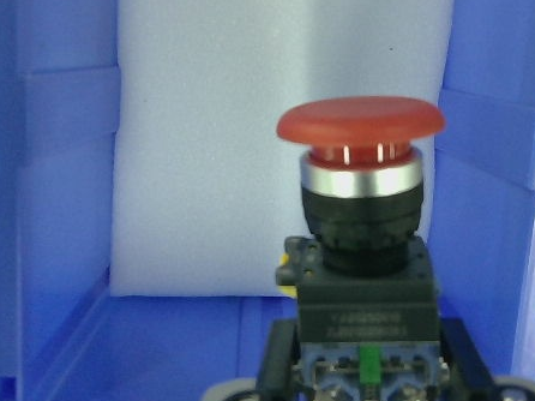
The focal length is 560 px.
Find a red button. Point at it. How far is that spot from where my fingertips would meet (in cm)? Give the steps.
Where the fingertips would meet: at (364, 351), depth ≈ 16.0 cm
Red button: at (354, 131), depth ≈ 13.0 cm
Forward = object depth - fingertip depth = 13.0 - 16.0 = -3.0 cm
Right of the fingertips ≈ -0.5 cm
Down from the fingertips ≈ -6.2 cm
Distance = sqrt(forward^2 + right^2 + down^2) = sqrt((-3.0)^2 + (-0.5)^2 + (-6.2)^2) = 6.9 cm
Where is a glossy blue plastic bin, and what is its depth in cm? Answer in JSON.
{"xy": [77, 354], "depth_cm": 24.8}
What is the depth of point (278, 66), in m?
0.284
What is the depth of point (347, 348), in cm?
13.4
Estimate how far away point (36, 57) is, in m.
0.192
